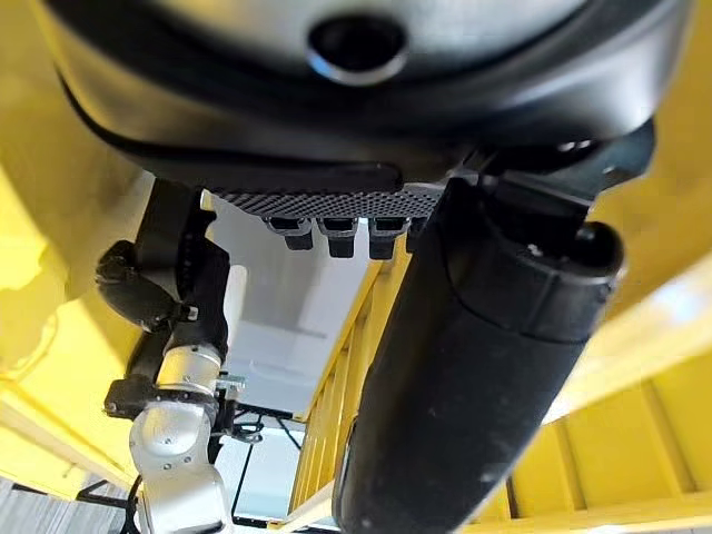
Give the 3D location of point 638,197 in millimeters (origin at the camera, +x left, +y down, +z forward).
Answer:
(-91, -28, 116)

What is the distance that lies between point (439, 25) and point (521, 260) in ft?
0.117

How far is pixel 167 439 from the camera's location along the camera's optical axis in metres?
0.299

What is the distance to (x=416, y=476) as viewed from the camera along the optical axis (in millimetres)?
80

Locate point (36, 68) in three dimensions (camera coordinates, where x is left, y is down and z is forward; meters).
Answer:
(0.163, -0.103, 0.161)

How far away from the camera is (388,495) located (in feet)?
0.279

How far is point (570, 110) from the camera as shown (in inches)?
1.90

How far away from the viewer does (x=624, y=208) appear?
0.118 m

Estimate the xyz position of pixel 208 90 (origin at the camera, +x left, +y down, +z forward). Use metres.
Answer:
(0.024, -0.027, 0.049)

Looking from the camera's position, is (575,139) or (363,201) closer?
(575,139)

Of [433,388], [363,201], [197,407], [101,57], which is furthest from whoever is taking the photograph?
[197,407]

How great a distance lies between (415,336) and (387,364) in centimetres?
1.2

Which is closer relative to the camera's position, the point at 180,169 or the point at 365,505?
the point at 180,169

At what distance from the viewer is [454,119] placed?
50 millimetres

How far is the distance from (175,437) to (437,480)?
30.7cm

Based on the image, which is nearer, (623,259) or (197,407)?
(623,259)

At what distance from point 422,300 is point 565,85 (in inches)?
1.60

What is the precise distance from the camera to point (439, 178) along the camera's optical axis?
0.064m

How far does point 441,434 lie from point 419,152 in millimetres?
58

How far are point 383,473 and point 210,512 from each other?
0.315m

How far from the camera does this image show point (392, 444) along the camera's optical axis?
7.9 cm

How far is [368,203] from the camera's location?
0.312ft

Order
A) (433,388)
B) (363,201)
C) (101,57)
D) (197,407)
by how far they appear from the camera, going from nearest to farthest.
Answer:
1. (101,57)
2. (433,388)
3. (363,201)
4. (197,407)
